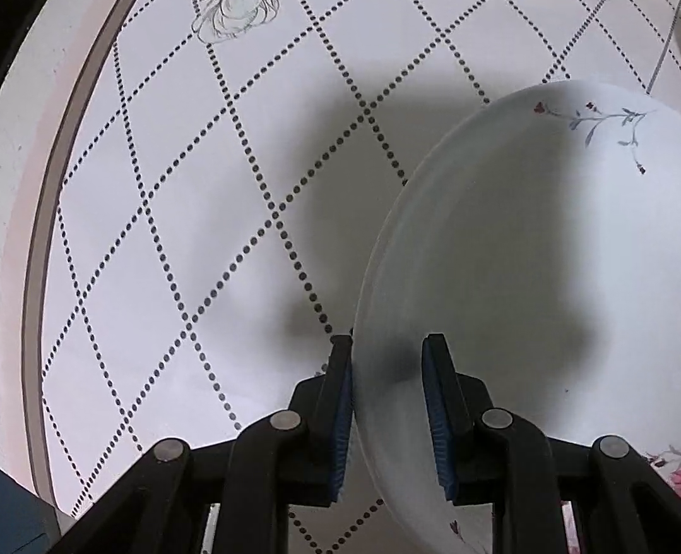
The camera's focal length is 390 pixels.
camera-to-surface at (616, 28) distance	0.173 m
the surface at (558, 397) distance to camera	0.147 m
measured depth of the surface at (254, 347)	0.165 m
